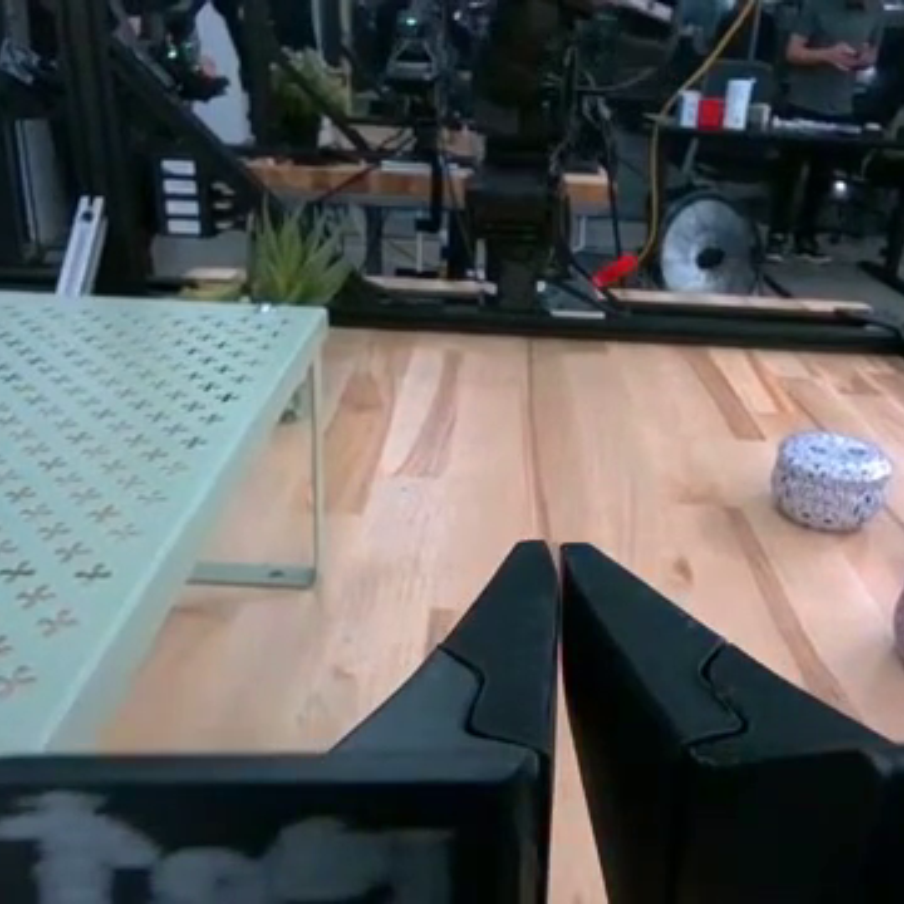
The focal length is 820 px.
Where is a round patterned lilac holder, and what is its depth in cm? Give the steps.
Pixel: (834, 468)
Edges: (774, 467), (883, 497)
Apparent span = sqrt((883 - 774)**2 + (497 - 467)**2) = 113 px
True span ~ 6.0 cm
Distance from the camera = focal length * true span / apparent span = 820 * 6.0 / 113 = 43.5 cm
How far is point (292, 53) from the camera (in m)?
1.84
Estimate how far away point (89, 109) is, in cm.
67.3
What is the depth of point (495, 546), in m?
0.43
